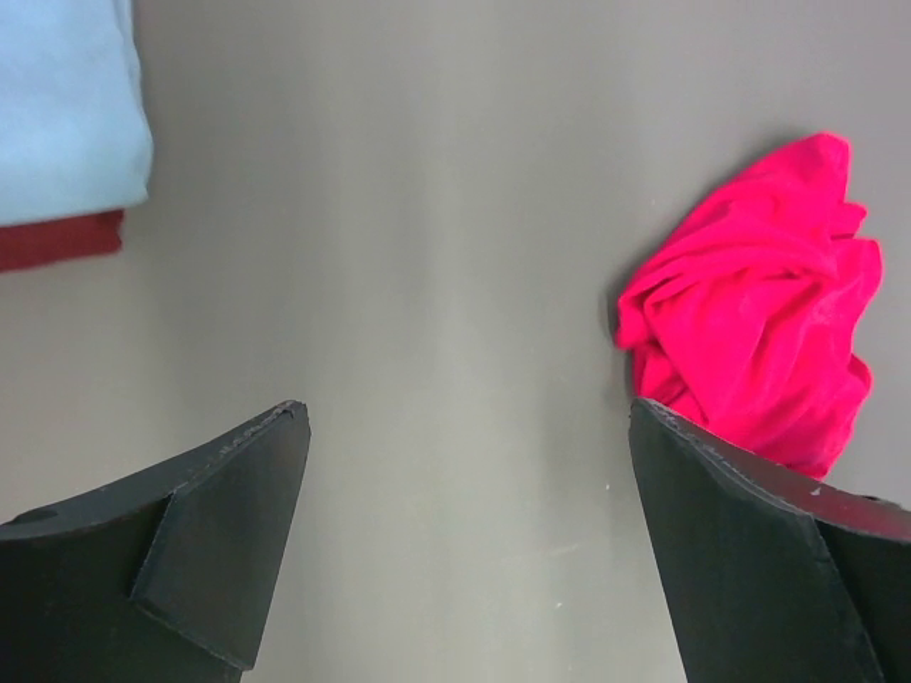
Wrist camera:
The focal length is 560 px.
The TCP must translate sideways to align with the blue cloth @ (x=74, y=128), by 17.0 centimetres left.
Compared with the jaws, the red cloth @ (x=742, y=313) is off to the right.
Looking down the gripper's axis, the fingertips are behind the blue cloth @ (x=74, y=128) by 14.0 centimetres.
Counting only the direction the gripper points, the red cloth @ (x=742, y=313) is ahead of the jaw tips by 17.8 centimetres.
